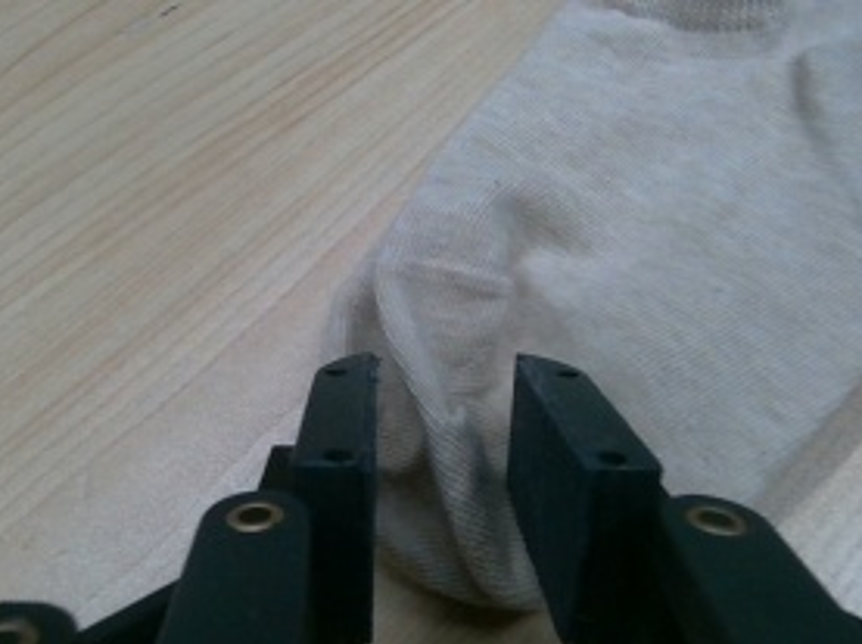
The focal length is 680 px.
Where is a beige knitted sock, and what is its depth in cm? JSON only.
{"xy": [707, 200], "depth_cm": 11.8}
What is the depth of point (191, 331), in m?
0.14
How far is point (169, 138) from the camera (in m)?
0.16
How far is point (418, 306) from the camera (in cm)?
10.4
